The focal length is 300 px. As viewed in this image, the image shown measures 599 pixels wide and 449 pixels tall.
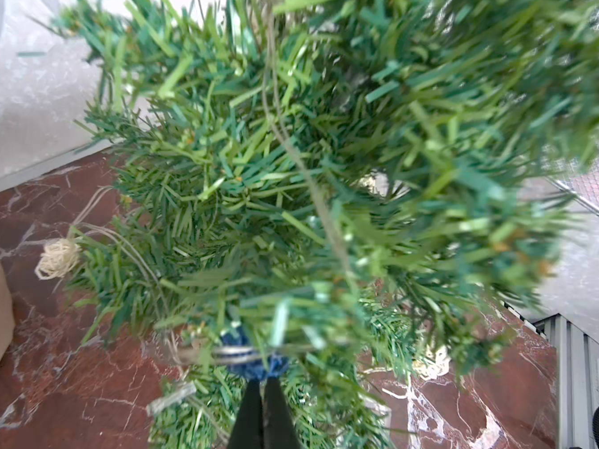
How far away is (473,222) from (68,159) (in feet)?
1.57

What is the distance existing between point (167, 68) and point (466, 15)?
3.81 inches

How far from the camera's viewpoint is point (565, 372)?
0.52 meters

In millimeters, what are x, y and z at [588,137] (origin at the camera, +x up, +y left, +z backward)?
(25, -88, -106)

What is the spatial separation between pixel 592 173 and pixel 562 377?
29.5 centimetres

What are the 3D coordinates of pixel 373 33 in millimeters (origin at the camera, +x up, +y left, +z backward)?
(59, -24, -103)

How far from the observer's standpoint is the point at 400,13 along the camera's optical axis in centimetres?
10.0

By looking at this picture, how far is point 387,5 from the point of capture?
0.10m

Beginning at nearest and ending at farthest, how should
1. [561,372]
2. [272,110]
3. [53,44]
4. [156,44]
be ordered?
[156,44], [272,110], [53,44], [561,372]

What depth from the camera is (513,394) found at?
45.4 cm

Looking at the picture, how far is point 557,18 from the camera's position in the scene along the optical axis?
0.10 m

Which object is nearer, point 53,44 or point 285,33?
point 285,33

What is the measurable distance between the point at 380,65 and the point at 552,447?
1.763 ft

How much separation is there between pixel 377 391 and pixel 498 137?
0.35m

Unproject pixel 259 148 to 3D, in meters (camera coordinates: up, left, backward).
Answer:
(0.025, 0.015, -0.106)

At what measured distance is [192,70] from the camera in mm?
93

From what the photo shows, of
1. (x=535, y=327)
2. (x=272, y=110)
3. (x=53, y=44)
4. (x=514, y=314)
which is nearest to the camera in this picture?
(x=272, y=110)

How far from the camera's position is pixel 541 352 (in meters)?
0.52

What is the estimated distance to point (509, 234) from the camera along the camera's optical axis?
0.254 ft

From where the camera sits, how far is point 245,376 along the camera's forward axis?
8.1 centimetres

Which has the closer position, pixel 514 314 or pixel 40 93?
pixel 40 93

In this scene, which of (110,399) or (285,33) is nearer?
(285,33)

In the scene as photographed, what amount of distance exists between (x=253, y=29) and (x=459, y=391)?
47.2 cm
